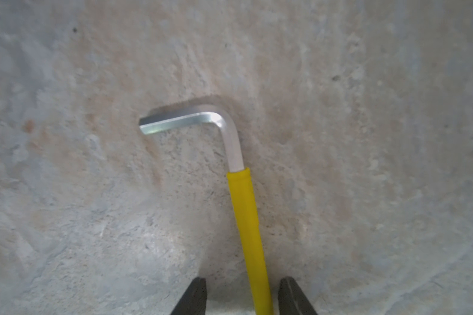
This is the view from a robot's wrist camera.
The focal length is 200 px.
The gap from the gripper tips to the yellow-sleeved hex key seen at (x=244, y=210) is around 0.04 m.
